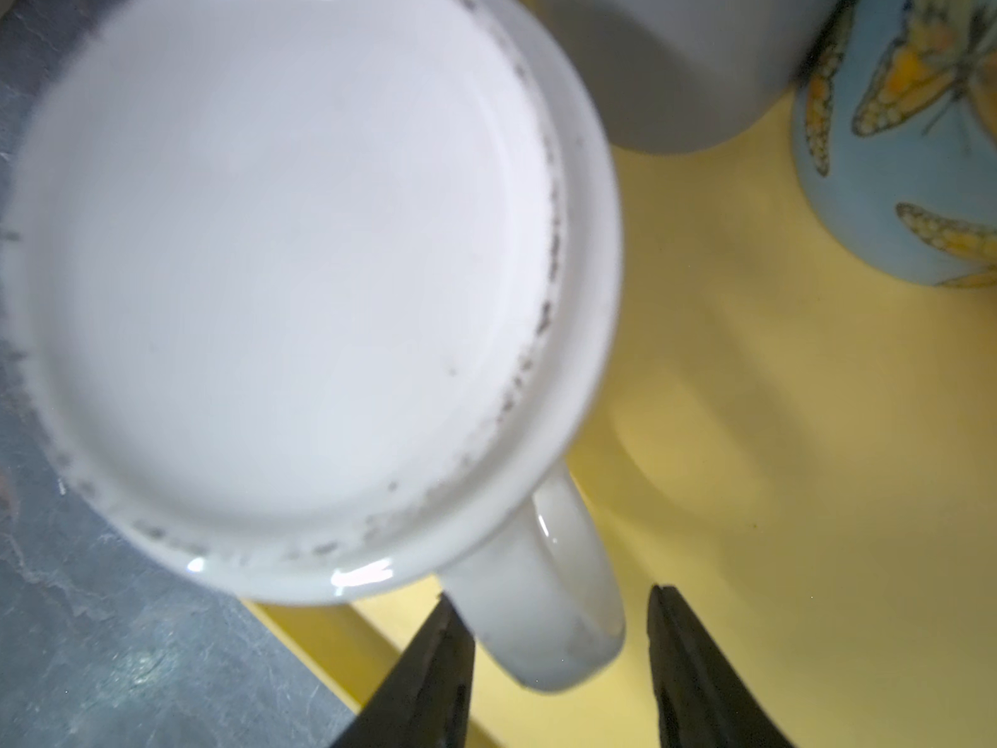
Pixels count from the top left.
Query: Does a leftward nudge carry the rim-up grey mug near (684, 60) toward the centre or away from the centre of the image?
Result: toward the centre
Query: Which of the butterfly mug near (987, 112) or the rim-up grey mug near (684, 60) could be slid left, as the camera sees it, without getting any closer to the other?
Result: the rim-up grey mug
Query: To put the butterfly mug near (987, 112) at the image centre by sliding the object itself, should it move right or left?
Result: left
